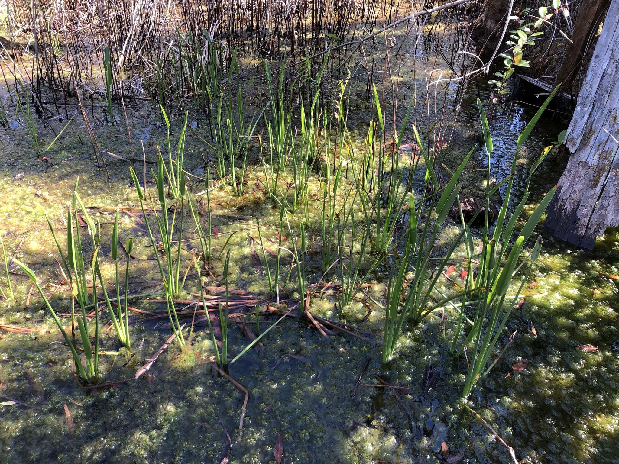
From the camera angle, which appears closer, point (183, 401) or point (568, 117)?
point (183, 401)

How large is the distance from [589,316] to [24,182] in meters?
2.70

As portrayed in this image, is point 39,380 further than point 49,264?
No

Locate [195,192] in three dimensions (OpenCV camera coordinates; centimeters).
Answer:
(-61, -21, 221)

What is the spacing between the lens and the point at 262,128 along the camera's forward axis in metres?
2.49

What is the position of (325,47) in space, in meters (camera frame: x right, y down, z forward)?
(0.12, -1.40, 3.14)

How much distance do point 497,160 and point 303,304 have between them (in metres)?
1.73

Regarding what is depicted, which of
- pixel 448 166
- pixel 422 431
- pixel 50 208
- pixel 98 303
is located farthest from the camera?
pixel 448 166

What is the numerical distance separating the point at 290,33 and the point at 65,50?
7.19 feet

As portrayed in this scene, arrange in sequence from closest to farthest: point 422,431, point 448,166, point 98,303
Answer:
point 422,431 < point 98,303 < point 448,166

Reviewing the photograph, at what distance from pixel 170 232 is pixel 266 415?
880mm

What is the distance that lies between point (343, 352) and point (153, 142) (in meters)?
1.89

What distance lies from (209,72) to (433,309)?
220 centimetres

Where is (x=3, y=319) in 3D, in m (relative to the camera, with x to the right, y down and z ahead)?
(-1.08, 0.31, 1.46)

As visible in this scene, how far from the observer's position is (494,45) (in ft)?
13.5

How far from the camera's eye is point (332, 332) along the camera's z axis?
1.47 metres

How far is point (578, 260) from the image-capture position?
1.81 metres

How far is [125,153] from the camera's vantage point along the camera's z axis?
2.51m

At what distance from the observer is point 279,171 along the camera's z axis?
2.24m

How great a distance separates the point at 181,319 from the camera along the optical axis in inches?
58.4

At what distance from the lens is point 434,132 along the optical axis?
8.64 ft

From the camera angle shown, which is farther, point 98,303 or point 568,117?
point 568,117

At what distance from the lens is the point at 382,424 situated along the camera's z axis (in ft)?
3.93
